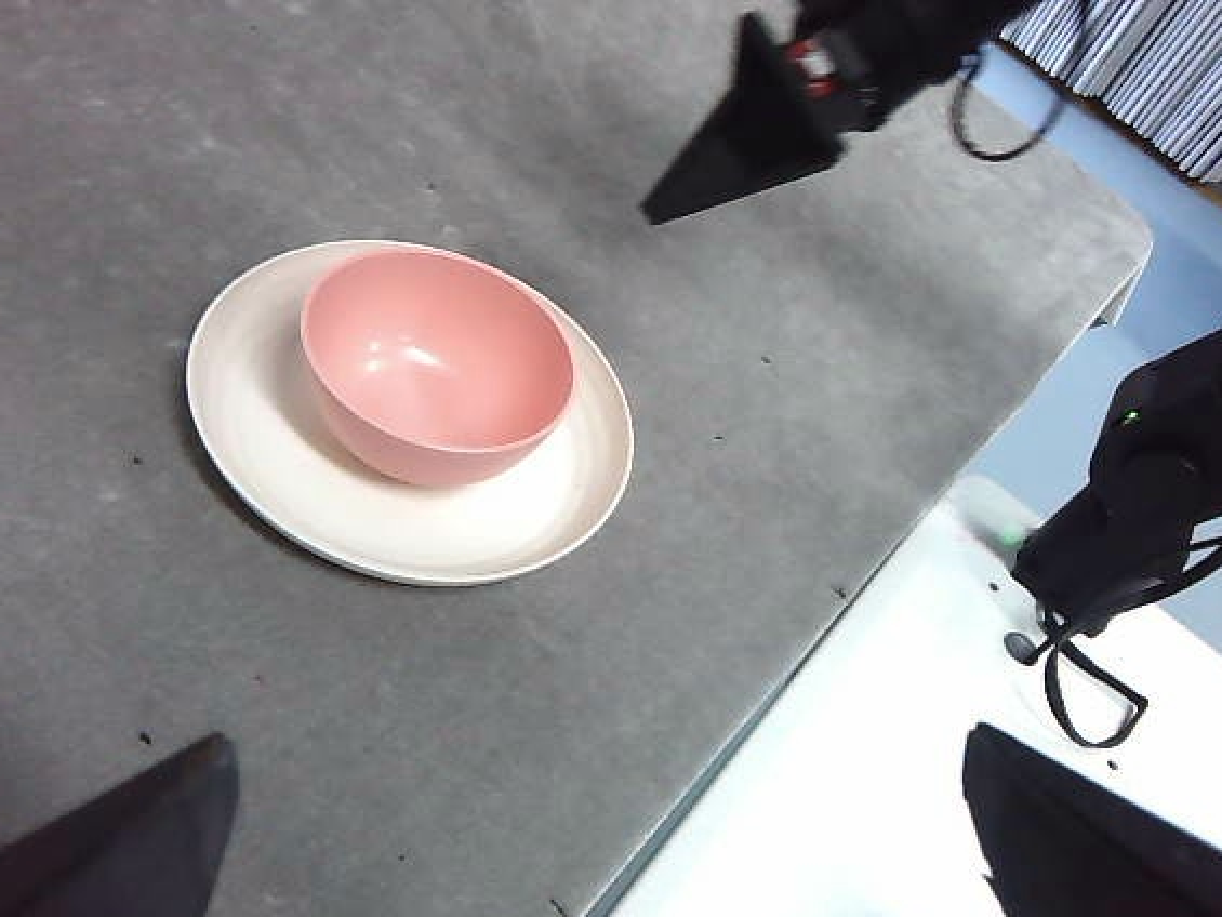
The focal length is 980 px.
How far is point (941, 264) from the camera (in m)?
0.723
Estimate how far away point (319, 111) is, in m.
0.583
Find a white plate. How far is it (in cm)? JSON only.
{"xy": [489, 530], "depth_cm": 44.4}
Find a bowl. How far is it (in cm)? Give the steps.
Pixel: (442, 366)
Endpoints: (315, 389), (566, 339)
Span in the image = √((566 - 315)² + (389 - 339)²) = 256 px
True span ≈ 12.0 cm
Distance = focal length × true span / span in the image = 980 × 12.0 / 256 = 45.9 cm
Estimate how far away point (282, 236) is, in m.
0.516
